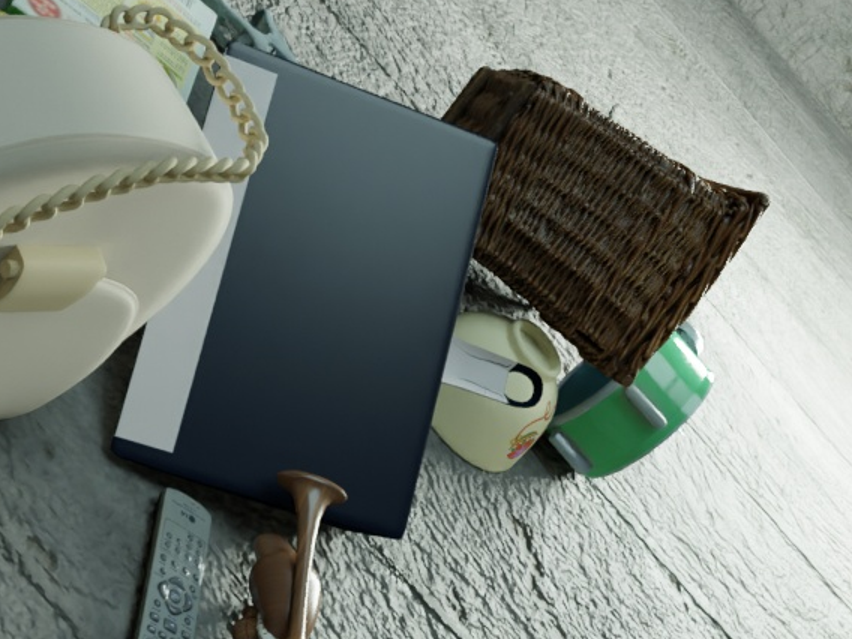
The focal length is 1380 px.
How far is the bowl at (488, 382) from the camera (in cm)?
97.2
